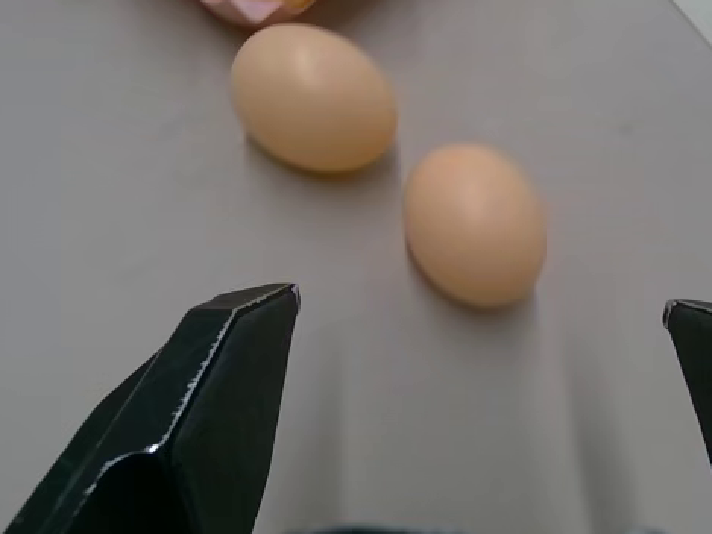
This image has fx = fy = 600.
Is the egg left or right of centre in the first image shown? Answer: right
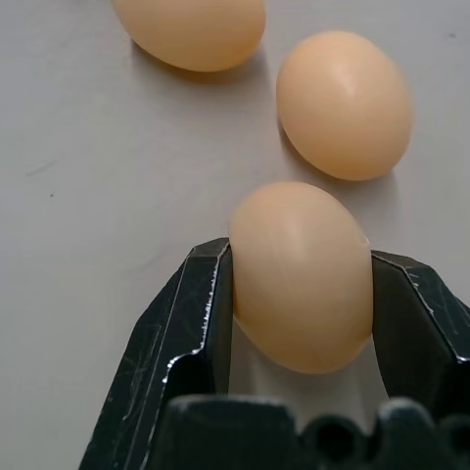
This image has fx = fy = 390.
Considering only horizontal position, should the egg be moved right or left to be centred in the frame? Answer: left
